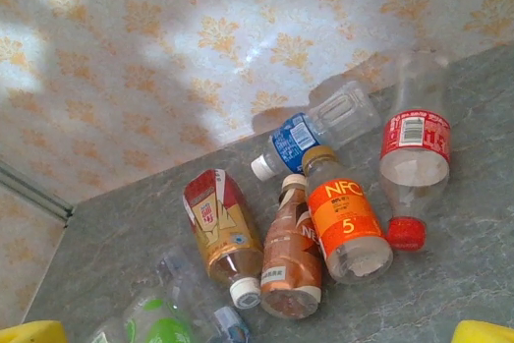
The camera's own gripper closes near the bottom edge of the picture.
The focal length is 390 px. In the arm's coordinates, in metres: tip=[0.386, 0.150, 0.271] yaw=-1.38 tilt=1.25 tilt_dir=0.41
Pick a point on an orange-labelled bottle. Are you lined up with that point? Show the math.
Orange-labelled bottle: pixel (344, 219)
Spot straight below the gripper: below the picture
Gap right in the picture ~ -0.031 m
Gap up in the picture ~ 0.175 m
Picture right, in the arm's axes = (cos(yaw), sin(yaw)) = (cos(-1.38), sin(-1.38)) = (0.190, -0.982)
Picture up, in the arm's axes = (-sin(yaw), cos(yaw)) = (0.982, 0.190)
Move = gap right * picture right + gap up * picture up = -0.031 * (0.190, -0.982) + 0.175 * (0.982, 0.190) = (0.166, 0.064) m
Target = tip + move = (0.386, 0.150) + (0.166, 0.064) = (0.552, 0.214) m
Length of the move = sqrt(0.166**2 + 0.064**2) = 0.178 m
Lined up (within 0.02 m)? 0.178 >= 0.02, so no
